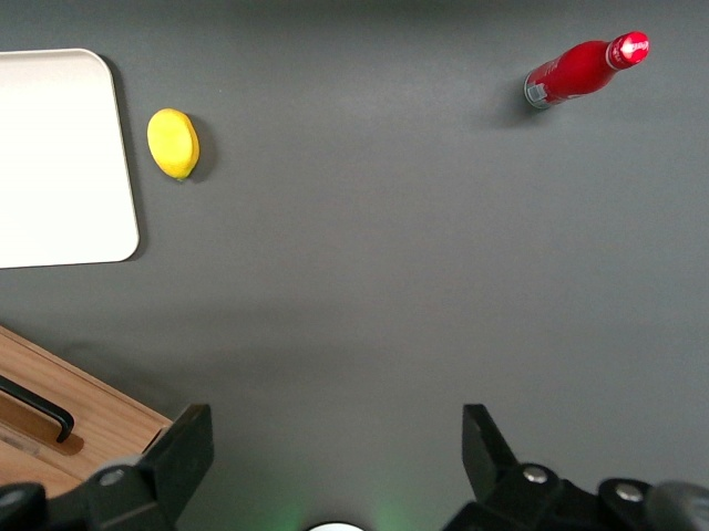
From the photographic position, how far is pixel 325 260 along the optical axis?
596mm

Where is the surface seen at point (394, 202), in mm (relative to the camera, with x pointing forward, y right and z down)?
(582, 48, -86)

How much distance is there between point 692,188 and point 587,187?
0.494 feet

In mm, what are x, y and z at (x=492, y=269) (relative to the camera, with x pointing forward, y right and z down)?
(606, 188, 5)

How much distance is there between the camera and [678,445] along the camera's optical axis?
0.678 meters

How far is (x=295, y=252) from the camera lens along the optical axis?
1.945 ft

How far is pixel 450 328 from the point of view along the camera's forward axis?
0.623 meters

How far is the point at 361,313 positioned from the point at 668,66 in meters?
0.524

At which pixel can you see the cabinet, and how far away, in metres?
(100,426), 0.550 metres

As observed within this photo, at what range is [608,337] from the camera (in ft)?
2.081

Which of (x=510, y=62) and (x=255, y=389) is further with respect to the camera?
(x=255, y=389)

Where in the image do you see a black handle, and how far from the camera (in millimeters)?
[42,407], 486 millimeters

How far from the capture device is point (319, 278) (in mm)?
602

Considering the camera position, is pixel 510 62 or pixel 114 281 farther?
pixel 114 281

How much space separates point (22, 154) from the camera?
55.2 centimetres

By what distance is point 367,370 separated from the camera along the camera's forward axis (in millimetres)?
634

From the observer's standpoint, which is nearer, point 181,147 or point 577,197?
point 181,147

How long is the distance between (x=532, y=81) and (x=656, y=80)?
183 millimetres

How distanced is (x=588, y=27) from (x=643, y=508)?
0.626 m
